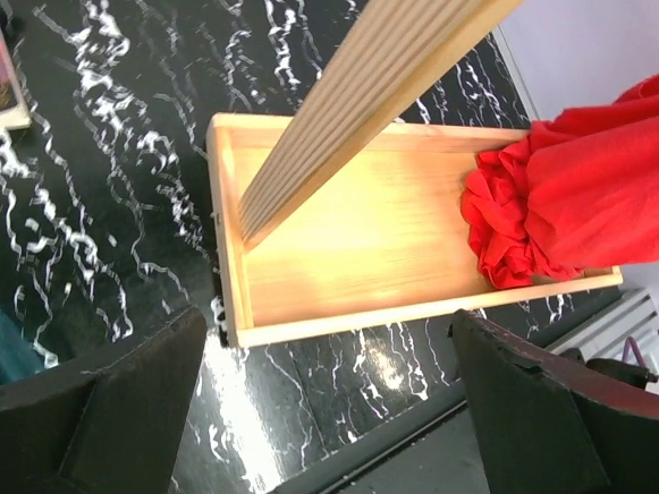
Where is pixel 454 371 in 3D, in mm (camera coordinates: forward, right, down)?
(555, 159, 158)

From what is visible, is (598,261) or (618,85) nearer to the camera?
(598,261)

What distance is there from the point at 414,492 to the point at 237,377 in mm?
245

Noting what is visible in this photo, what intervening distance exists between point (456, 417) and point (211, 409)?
0.977 ft

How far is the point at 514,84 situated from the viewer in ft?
2.383

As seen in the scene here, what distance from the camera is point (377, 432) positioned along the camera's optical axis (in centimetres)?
50.0

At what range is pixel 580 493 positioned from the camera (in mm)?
73

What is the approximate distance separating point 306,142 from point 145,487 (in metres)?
0.210

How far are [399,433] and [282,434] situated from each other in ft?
0.470

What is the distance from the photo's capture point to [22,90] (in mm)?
438

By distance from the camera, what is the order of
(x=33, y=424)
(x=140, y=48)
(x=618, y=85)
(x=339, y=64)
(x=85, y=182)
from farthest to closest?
(x=618, y=85) > (x=140, y=48) > (x=85, y=182) > (x=339, y=64) > (x=33, y=424)

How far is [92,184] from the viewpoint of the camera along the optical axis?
1.453 ft

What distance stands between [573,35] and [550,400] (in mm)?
821

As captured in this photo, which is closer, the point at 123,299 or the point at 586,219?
the point at 123,299

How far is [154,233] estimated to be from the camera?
455mm

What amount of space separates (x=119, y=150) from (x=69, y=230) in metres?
0.097

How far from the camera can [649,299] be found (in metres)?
0.739

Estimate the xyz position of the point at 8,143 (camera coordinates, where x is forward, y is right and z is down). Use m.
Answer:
(0.422, -0.305, -0.099)

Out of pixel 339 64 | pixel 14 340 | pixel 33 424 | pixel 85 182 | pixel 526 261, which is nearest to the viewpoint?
pixel 33 424

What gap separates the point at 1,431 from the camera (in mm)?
56

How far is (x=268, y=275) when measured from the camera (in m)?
0.486

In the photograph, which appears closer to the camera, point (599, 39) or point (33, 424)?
point (33, 424)

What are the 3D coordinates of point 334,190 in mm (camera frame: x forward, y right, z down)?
(542, 6, -68)
